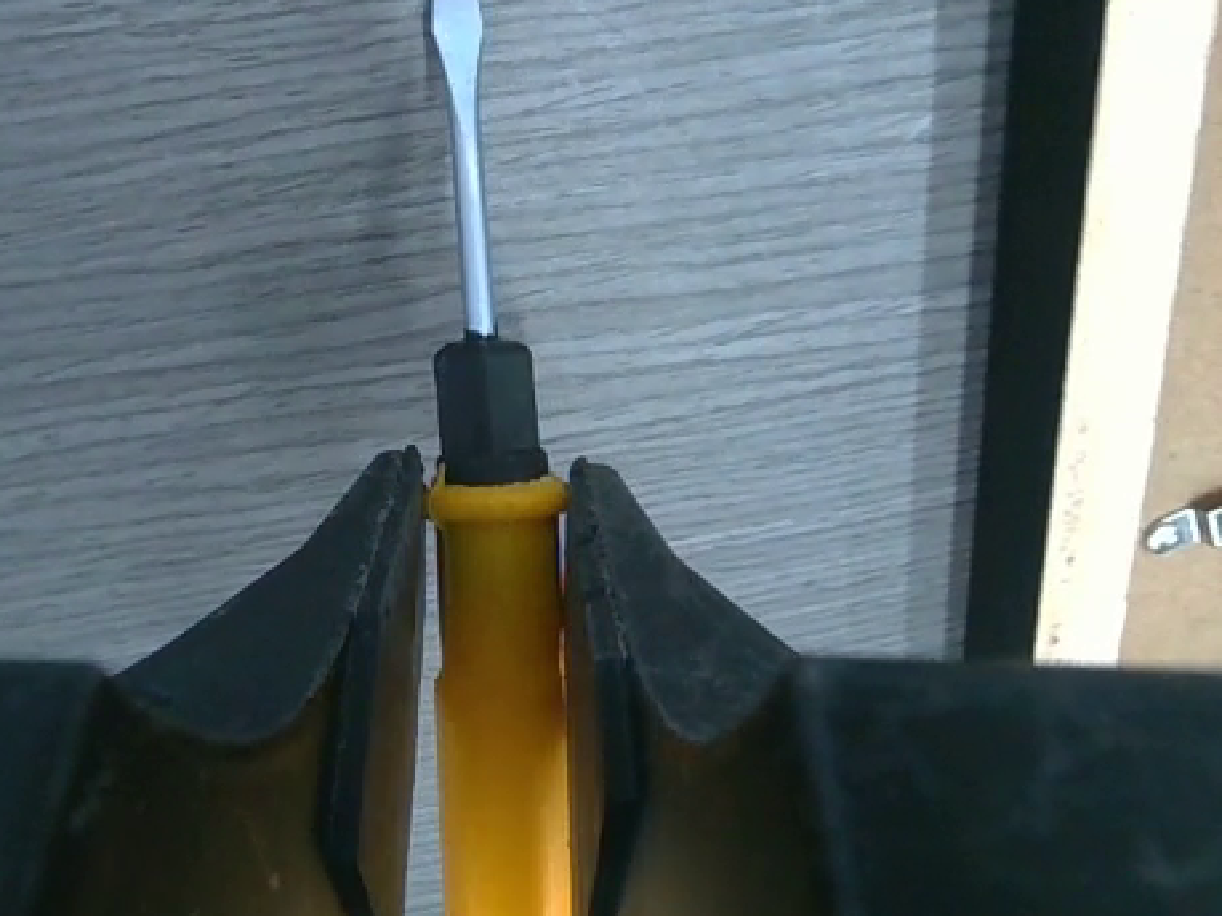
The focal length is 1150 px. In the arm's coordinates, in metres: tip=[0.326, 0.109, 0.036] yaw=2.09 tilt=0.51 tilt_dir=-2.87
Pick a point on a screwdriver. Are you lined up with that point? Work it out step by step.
Screwdriver: at (496, 496)
Spot straight below the gripper: (488, 483)
Error right in the picture ≈ -0.002 m
Error up in the picture ≈ 0.009 m
Picture right, in the arm's axes = (cos(yaw), sin(yaw)) = (cos(2.09), sin(2.09)) = (-0.496, 0.868)
Picture up, in the arm's axes = (-sin(yaw), cos(yaw)) = (-0.868, -0.496)
Move = error right * picture right + error up * picture up = -0.002 * (-0.496, 0.868) + 0.009 * (-0.868, -0.496) = (-0.007, -0.006) m
New position = tip + move = (0.326, 0.109) + (-0.007, -0.006) = (0.319, 0.103) m
Distance to move = sqrt((-0.007)^2 + (-0.006)^2) = 0.009 m
Lined up (within 0.02 m)? 0.009 < 0.02, so yes
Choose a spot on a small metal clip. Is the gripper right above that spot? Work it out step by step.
Small metal clip: at (1218, 517)
Spot straight below the gripper: (488, 483)
Error right in the picture ≈ 0.121 m
Error up in the picture ≈ -0.022 m
Picture right, in the arm's axes = (cos(yaw), sin(yaw)) = (cos(2.09), sin(2.09)) = (-0.496, 0.868)
Picture up, in the arm's axes = (-sin(yaw), cos(yaw)) = (-0.868, -0.496)
Move = error right * picture right + error up * picture up = 0.121 * (-0.496, 0.868) + (-0.022) * (-0.868, -0.496) = (-0.041, 0.116) m
New position = tip + move = (0.326, 0.109) + (-0.041, 0.116) = (0.285, 0.225) m
Distance to move = sqrt((-0.041)^2 + 0.116^2) = 0.123 m
Lined up (within 0.02 m)? 0.123 >= 0.02, so no
